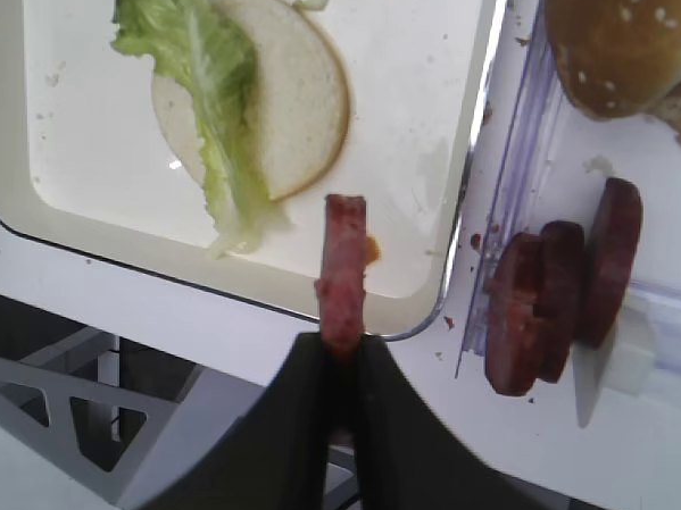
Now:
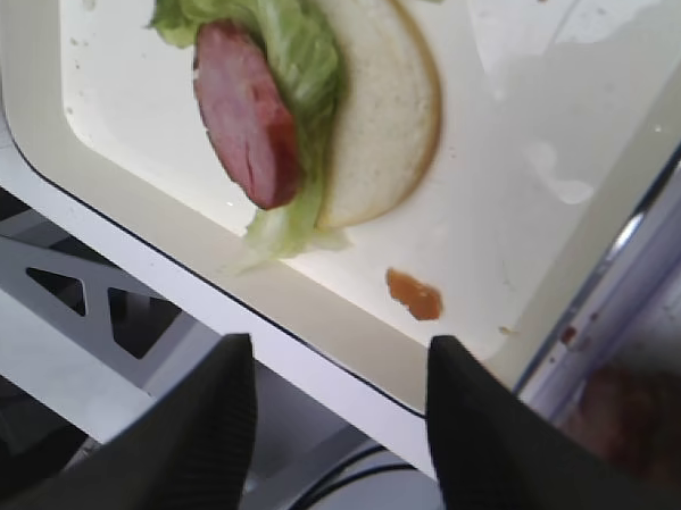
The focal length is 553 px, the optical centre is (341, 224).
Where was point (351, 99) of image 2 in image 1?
[280, 86]
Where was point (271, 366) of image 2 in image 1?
[246, 375]
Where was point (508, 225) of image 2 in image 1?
[413, 159]
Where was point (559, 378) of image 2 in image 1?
[483, 281]
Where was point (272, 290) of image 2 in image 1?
[239, 276]
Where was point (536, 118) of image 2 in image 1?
[411, 72]
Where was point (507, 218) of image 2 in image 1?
[411, 154]
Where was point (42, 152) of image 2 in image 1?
[20, 214]
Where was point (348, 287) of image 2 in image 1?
[303, 260]
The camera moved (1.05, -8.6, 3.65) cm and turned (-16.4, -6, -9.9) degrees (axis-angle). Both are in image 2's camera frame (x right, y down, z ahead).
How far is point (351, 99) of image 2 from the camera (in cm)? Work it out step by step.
In image 1: (280, 86)
Lens distortion: small
Corrected for the turn = (280, 86) rotated by (16.4, 6, 9.9) degrees = (377, -104)
Shift in y = -104 - 99 = -203 px
Pixels from centre = -104 - 224 = -328 px
Depth = (focal length · move down - pixels from centre · move ahead) / shift = (553 · (-8.6) - (-328) · 3.65) / (-203) = (-4755.8 - (-1197.2)) / (-203) = -3558.6 / (-203) = 17.5 cm
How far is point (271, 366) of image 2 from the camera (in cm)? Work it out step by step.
In image 1: (246, 375)
Lens distortion: small
Corrected for the turn = (246, 375) rotated by (16.4, 6, 9.9) degrees = (297, 200)
Shift in y = 200 - 366 = -166 px
Pixels from centre = 200 - 224 = -24 px
Depth = (focal length · move down - pixels from centre · move ahead) / shift = (553 · (-8.6) - (-24) · 3.65) / (-166) = (-4755.8 - (-87.6)) / (-166) = -4668.2 / (-166) = 28.1 cm
